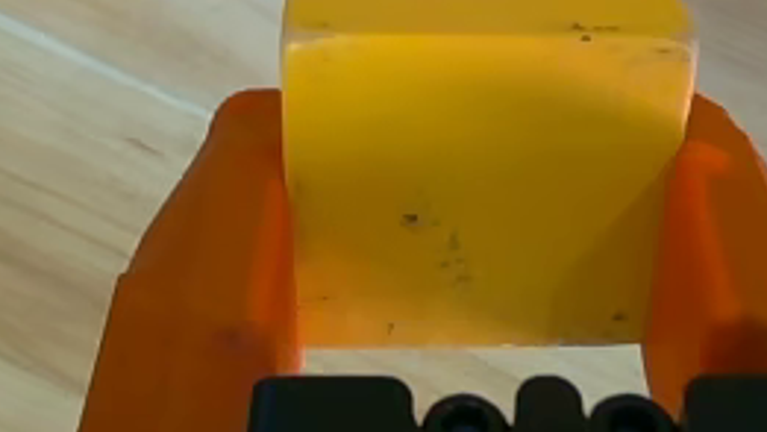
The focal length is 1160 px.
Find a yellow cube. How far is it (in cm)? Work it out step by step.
Pixel: (486, 45)
Edge pixels: (286, 119), (686, 119)
Size in the image = 686 - 286 = 400 px
Real size ~ 4.3 cm
Depth = focal length * real size / size in the image = 1160 * 4.3 / 400 = 12.5 cm
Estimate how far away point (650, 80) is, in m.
0.12
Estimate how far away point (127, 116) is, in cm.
26.9
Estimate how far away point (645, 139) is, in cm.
12.5
